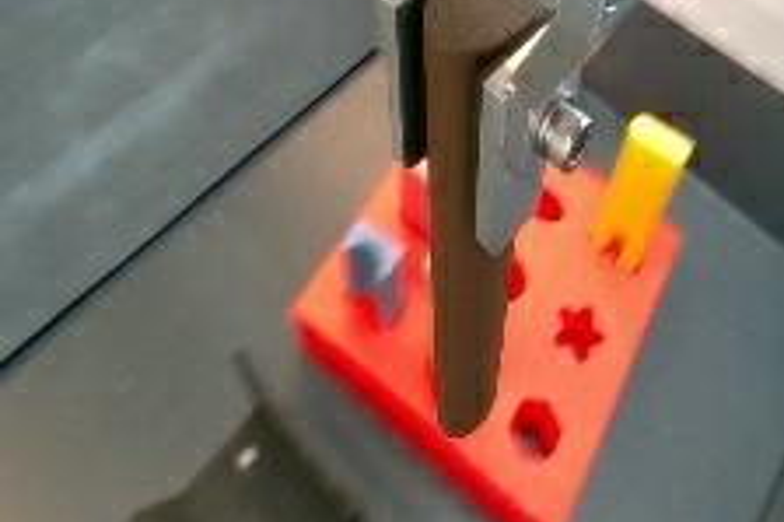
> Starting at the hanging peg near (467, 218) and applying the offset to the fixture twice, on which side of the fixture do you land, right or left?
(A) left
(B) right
A
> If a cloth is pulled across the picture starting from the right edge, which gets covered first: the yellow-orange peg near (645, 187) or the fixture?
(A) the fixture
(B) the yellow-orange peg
B
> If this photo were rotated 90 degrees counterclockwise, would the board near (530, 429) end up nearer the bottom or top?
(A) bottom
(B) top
B
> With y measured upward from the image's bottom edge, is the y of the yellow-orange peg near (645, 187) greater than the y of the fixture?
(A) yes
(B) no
A
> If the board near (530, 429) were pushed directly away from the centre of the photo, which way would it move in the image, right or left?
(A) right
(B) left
A
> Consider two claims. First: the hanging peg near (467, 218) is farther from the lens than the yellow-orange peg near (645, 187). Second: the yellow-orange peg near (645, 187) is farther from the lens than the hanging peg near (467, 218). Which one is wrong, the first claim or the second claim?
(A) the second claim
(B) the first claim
B
